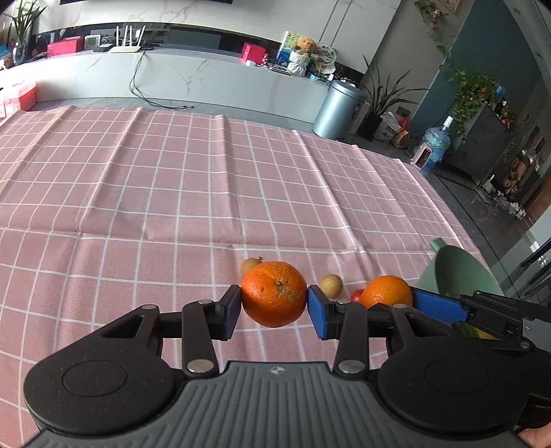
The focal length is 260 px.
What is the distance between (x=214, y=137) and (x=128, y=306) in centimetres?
33.0

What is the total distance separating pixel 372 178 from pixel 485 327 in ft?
1.452

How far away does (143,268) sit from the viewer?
22.5 cm

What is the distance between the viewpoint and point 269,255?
0.291 m

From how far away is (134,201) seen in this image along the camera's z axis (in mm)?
276

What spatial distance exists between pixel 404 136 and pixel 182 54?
6.511ft

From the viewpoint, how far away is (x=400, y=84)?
185.8 centimetres

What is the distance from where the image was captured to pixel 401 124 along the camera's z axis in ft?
6.922

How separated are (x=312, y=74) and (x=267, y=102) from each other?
0.429 m

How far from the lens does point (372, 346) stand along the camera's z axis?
0.248 metres

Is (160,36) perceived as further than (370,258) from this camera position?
Yes

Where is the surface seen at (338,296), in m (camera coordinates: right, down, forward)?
(0.070, 0.076, 0.282)

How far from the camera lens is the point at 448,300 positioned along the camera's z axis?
0.492 ft

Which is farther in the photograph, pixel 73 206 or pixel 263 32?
pixel 263 32

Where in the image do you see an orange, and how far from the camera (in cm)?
[273, 293], 13.7 cm

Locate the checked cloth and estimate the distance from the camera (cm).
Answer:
(172, 193), 30.6 cm

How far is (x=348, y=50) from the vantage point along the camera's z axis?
1.584 meters

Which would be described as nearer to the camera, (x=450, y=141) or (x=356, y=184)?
(x=356, y=184)

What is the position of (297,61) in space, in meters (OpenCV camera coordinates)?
(0.139, -1.163, 1.503)
